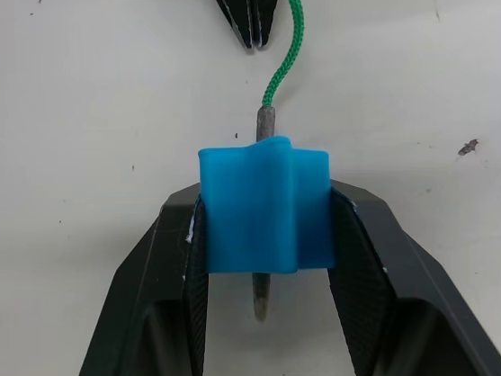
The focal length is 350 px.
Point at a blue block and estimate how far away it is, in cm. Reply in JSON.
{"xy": [264, 191], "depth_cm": 8.0}
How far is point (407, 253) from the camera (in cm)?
6.3
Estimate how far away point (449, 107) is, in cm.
10.7
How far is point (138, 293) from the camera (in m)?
0.06
